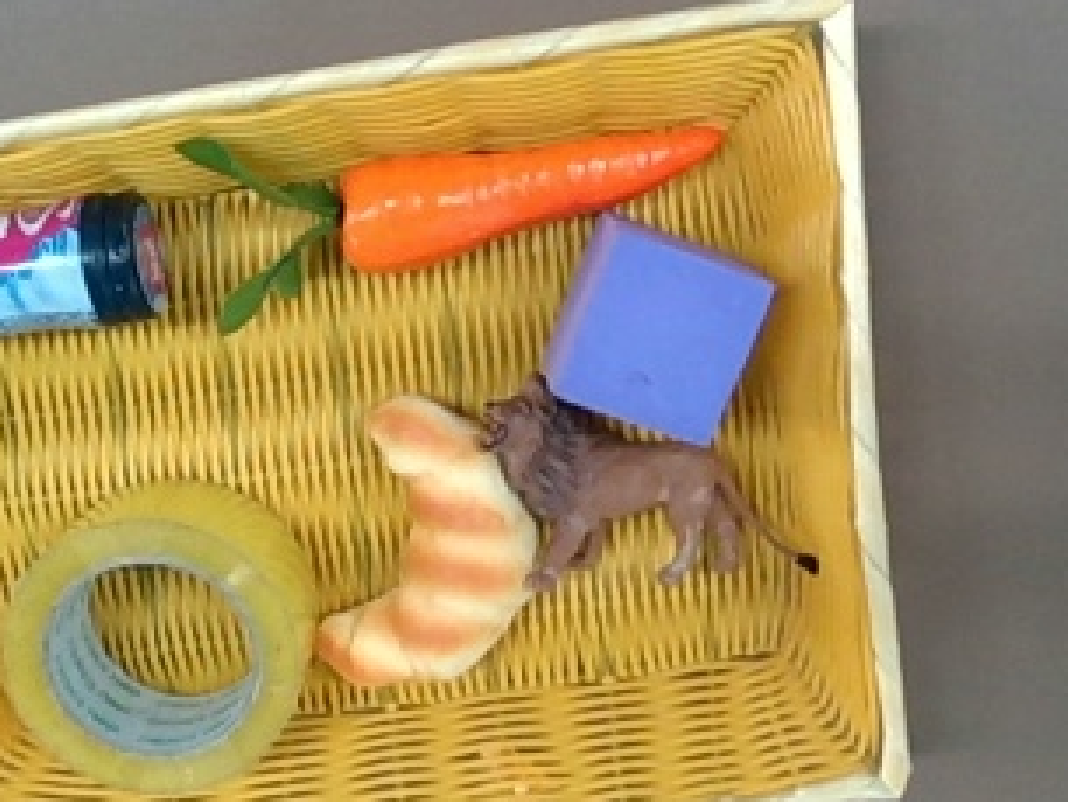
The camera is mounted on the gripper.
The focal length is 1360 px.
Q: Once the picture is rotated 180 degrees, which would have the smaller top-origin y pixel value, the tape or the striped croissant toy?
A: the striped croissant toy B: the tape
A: B
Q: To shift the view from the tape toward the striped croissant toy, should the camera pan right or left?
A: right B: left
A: A
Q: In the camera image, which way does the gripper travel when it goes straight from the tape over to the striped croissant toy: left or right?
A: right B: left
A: A
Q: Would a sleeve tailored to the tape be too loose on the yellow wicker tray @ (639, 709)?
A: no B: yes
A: A
